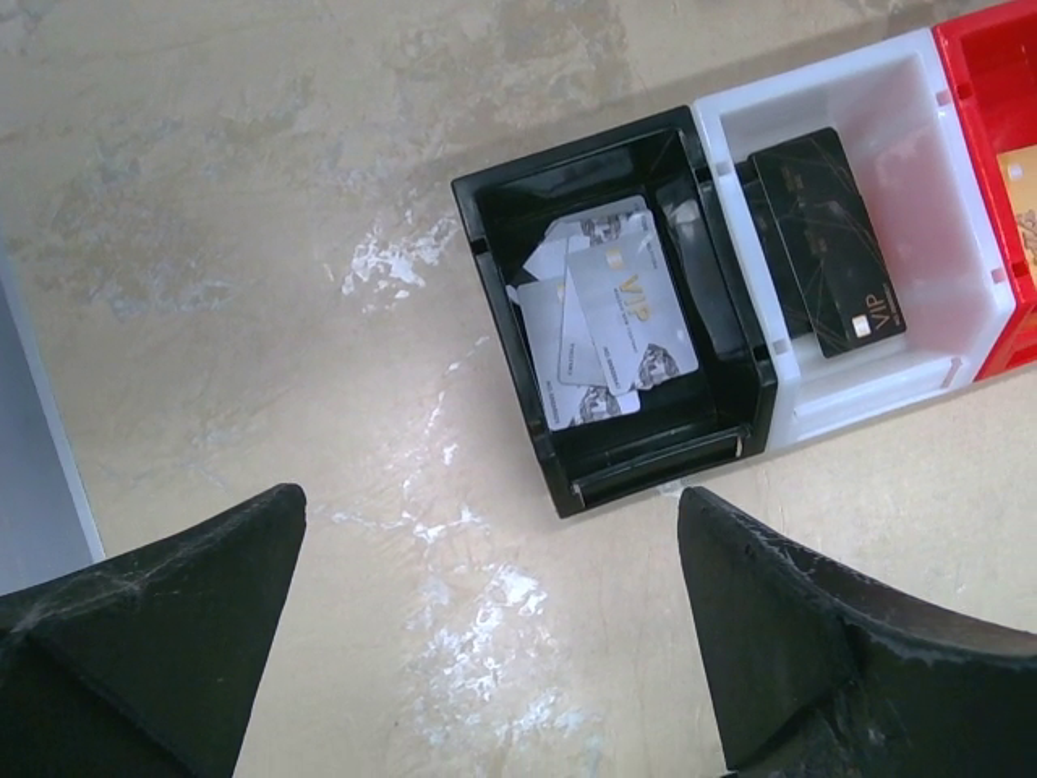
The width across the white bin located at column 883, row 96 works out to 12.0 centimetres.
Physically, the white bin located at column 883, row 96 is about 18.4 centimetres in length.
The white bin located at column 883, row 96 sits 32.4 centimetres from the camera.
